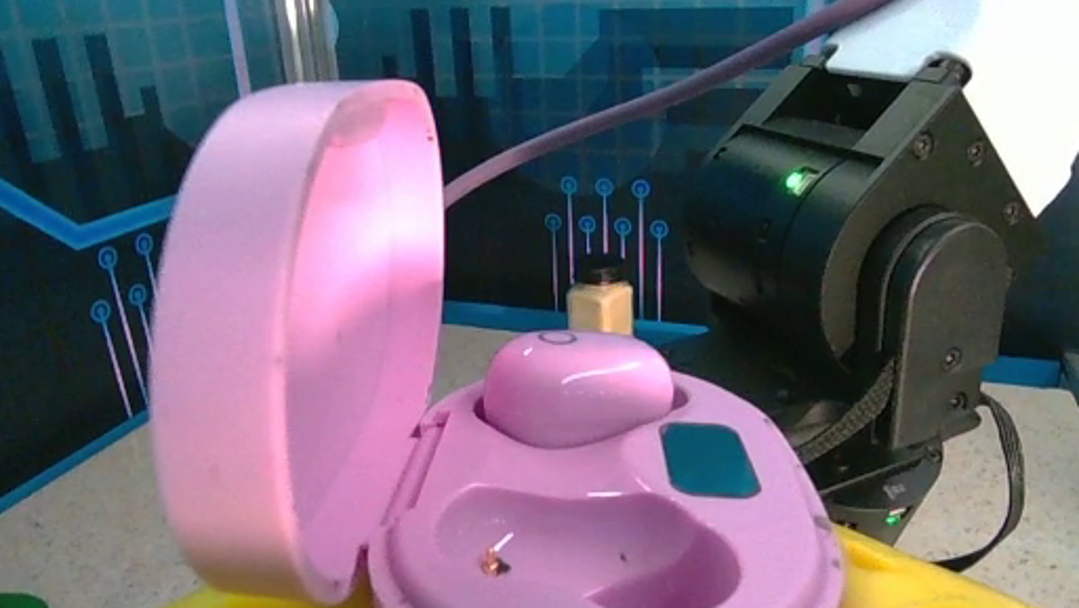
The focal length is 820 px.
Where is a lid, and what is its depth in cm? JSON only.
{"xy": [274, 337], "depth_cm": 4.8}
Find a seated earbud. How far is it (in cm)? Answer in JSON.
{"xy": [560, 388], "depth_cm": 8.2}
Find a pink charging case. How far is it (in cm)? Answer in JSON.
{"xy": [592, 541], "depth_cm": 7.0}
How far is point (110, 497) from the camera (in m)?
0.56
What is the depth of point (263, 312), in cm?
4.8
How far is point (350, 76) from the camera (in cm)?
84.4
